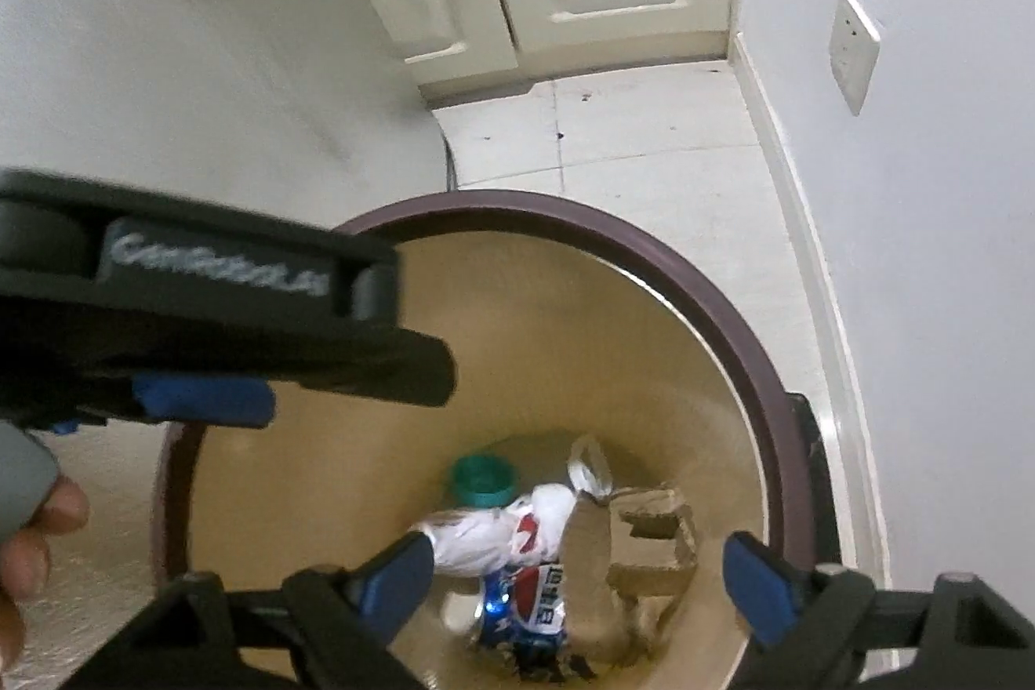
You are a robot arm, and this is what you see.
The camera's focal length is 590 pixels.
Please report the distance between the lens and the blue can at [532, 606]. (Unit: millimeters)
370 mm
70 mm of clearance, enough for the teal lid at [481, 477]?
yep
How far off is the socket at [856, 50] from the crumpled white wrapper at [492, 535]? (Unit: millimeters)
535 mm
